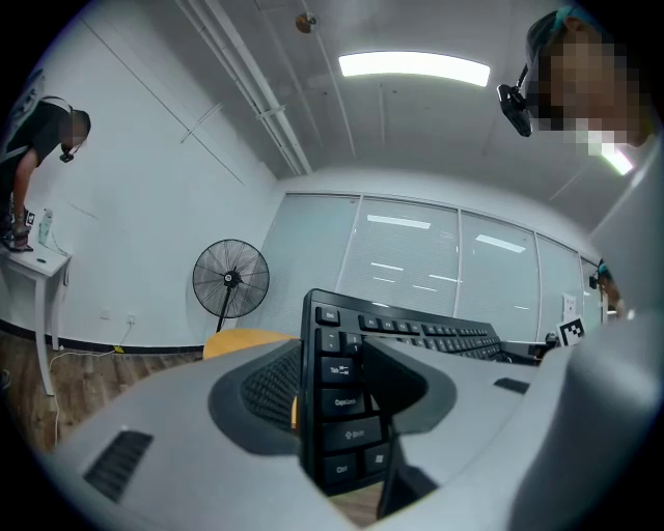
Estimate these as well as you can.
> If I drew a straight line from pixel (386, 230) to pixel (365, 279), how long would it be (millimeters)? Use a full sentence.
The estimated distance from pixel (365, 279) to pixel (386, 230) is 422 mm.
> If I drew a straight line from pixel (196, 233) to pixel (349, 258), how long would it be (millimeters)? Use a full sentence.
The estimated distance from pixel (349, 258) to pixel (196, 233) is 1196 mm.
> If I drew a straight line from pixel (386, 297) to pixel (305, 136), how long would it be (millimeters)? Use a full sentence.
The estimated distance from pixel (305, 136) to pixel (386, 297) is 2196 mm.
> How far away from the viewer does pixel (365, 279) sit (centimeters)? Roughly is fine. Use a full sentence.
Pixel (365, 279) appears at a camera distance of 110 cm.
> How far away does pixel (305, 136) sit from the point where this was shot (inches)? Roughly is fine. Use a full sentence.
From the lens, pixel (305, 136) is about 68 in away.
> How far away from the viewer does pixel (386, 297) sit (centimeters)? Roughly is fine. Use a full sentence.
From where the picture was taken, pixel (386, 297) is about 103 cm away.
